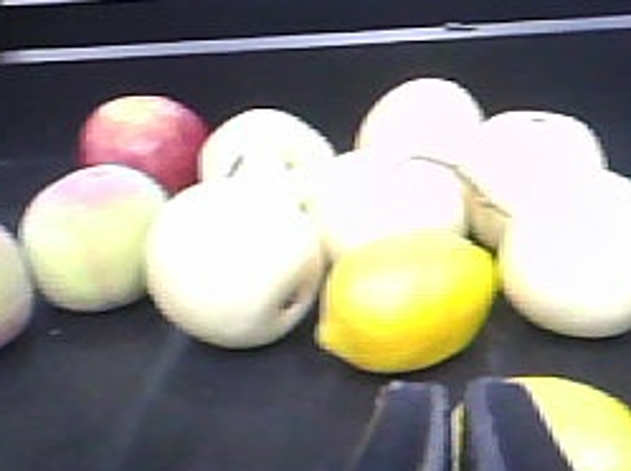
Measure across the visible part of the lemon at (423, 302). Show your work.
Real size ≈ 8.3 cm
Endpoints: (320, 302), (492, 302)
Apparent size = 492 − 320 = 172 px
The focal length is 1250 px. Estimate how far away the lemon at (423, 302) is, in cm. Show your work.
Distance from the camera = focal length × real size / apparent size = 1250 × 8.3 / 172 = 60.3 cm
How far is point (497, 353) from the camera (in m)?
0.612
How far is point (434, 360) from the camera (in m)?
0.597
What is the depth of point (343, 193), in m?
0.647
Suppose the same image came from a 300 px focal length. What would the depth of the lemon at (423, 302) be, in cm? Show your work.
Distance from the camera = focal length × real size / apparent size = 300 × 8.3 / 172 = 14.5 cm
